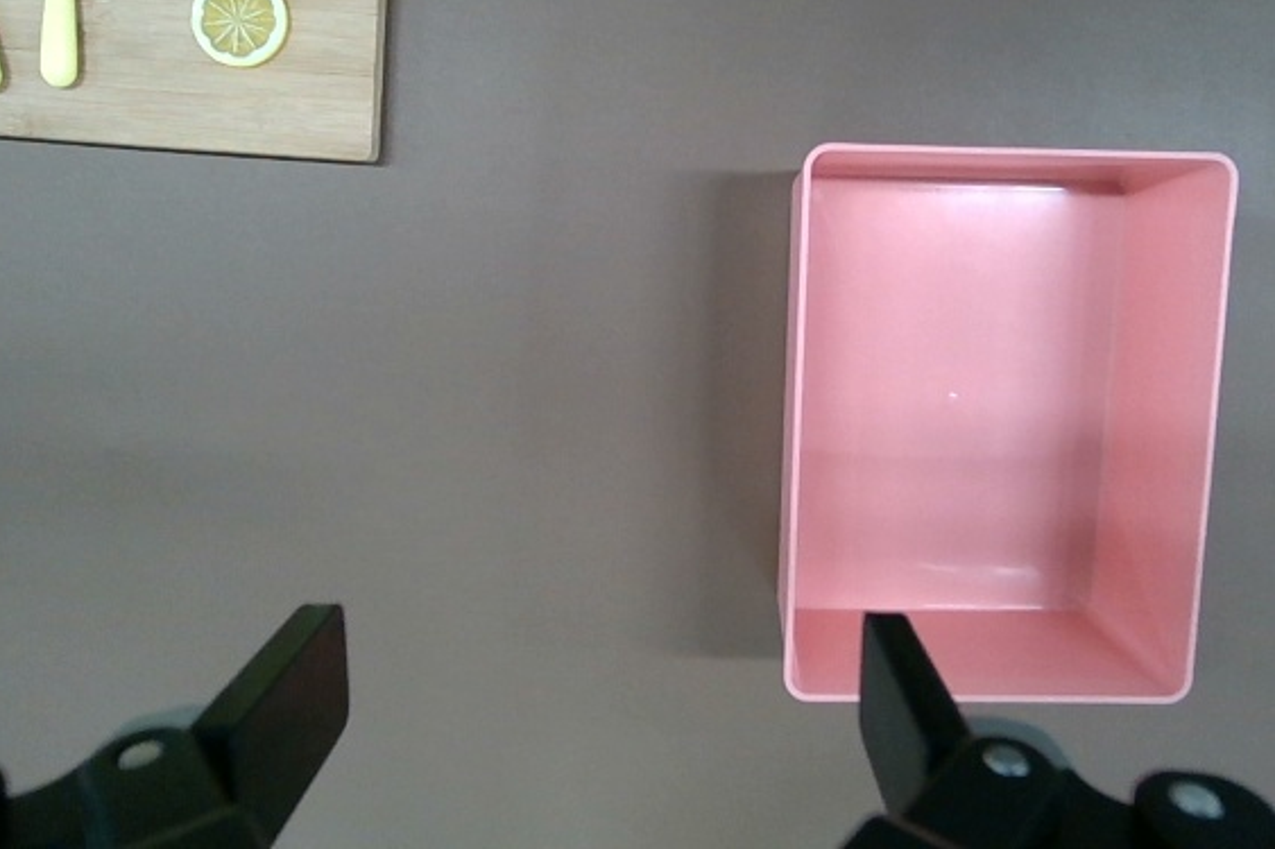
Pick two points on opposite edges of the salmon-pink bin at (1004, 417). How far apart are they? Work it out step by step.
Physical span ≈ 25.0 cm
Edge pixels: (784, 420), (1214, 434)
Span in pixels = √((1214 - 784)² + (434 - 420)²) = 430 px
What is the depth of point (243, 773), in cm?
11.4
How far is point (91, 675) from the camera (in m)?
0.608
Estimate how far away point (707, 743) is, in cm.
62.4
